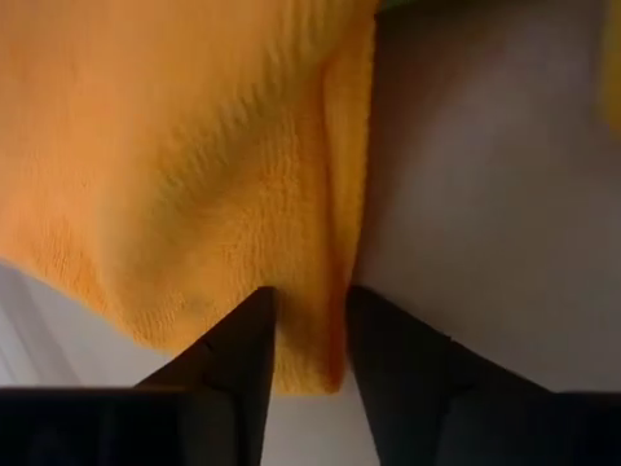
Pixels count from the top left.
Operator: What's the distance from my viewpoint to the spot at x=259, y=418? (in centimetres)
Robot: approximately 8.4 centimetres
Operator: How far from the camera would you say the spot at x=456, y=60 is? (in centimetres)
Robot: approximately 8.9 centimetres
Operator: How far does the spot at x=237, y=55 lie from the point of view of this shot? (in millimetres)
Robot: approximately 91 millimetres
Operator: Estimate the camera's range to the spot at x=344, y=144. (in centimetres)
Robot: approximately 9.4 centimetres
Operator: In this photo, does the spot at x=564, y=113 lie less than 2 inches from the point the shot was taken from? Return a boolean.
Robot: false
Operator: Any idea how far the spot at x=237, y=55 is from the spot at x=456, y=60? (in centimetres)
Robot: approximately 4.6 centimetres
